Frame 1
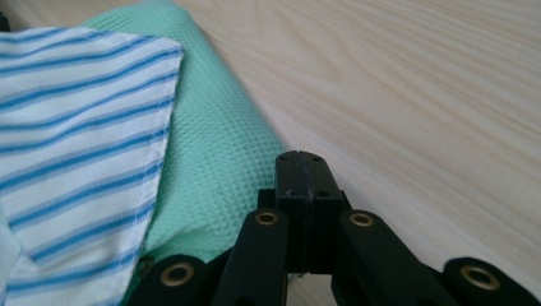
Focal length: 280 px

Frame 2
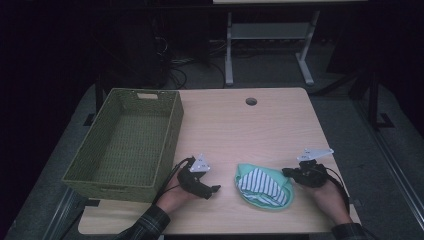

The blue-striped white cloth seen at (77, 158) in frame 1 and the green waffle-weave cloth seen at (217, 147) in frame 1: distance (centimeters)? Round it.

7cm

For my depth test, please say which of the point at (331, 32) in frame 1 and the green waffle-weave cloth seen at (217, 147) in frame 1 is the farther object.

The point at (331, 32) in frame 1

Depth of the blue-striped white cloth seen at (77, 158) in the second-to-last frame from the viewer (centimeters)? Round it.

12cm

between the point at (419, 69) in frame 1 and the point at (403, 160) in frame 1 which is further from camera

The point at (419, 69) in frame 1

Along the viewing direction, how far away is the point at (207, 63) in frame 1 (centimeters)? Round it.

16cm

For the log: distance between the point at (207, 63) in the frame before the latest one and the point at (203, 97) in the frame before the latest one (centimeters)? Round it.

3cm

